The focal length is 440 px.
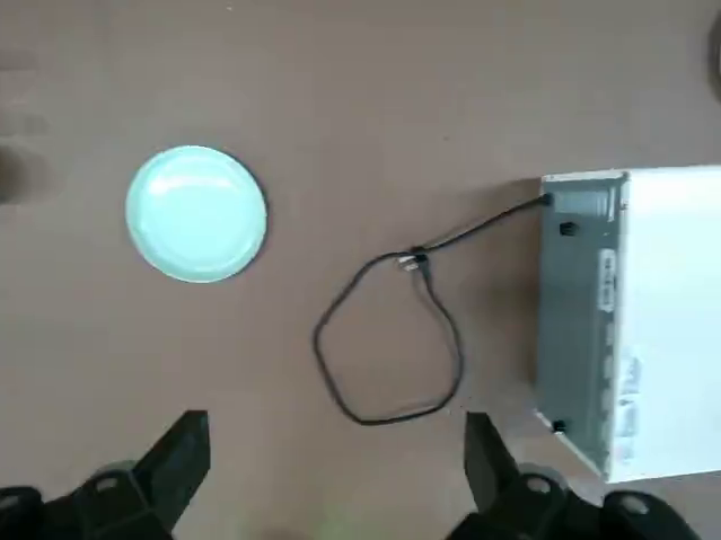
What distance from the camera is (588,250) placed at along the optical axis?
50.6 centimetres

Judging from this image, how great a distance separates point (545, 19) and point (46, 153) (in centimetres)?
68.9

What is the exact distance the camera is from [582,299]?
524mm

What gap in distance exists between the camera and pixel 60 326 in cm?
61.4

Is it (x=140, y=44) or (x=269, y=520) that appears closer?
(x=140, y=44)

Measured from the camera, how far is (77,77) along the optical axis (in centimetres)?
56.2

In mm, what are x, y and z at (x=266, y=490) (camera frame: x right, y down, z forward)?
(-148, 350, 683)

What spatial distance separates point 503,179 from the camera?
631 millimetres

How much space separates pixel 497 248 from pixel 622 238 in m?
0.213

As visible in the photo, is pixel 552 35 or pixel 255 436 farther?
pixel 255 436

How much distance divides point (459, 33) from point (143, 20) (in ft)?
1.343

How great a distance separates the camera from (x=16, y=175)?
0.576 metres

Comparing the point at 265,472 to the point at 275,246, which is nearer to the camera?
the point at 275,246

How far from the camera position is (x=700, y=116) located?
63.2 centimetres

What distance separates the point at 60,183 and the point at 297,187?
0.313 m

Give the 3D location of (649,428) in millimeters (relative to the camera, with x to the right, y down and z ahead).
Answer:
(327, 180, 487)

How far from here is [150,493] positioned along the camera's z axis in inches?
4.14

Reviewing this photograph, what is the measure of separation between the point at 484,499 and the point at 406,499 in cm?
67.1

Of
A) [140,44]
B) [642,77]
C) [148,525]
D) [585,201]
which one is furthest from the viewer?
[642,77]

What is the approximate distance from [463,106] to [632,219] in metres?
0.274

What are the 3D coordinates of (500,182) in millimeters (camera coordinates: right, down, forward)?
(202, -127, 632)

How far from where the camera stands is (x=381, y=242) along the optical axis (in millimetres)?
634

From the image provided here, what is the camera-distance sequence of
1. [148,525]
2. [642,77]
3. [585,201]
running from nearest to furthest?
[148,525]
[585,201]
[642,77]
